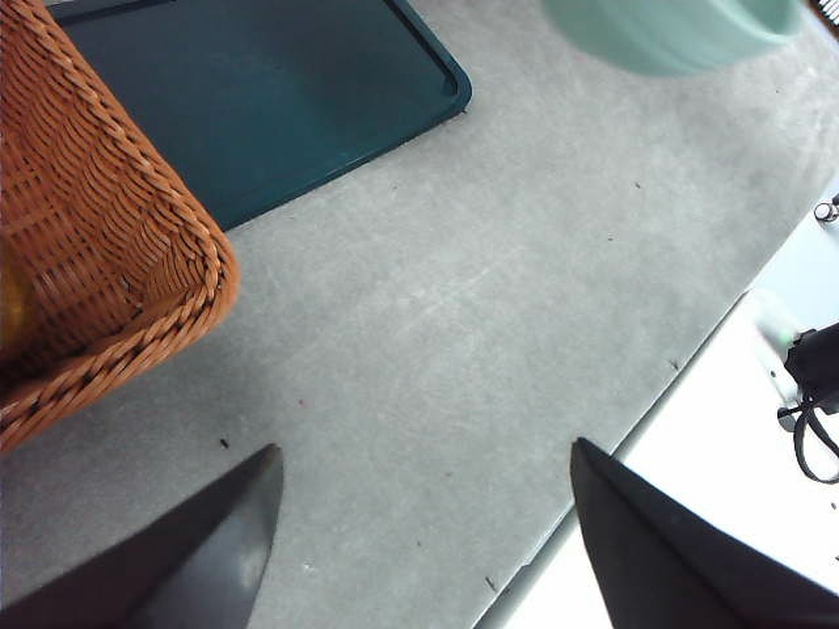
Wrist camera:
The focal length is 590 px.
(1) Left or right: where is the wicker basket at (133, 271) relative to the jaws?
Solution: left
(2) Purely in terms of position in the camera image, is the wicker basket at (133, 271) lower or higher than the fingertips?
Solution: higher
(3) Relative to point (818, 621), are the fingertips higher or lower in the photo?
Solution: higher
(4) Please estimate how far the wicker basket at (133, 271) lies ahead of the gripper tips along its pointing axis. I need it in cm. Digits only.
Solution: 17.5
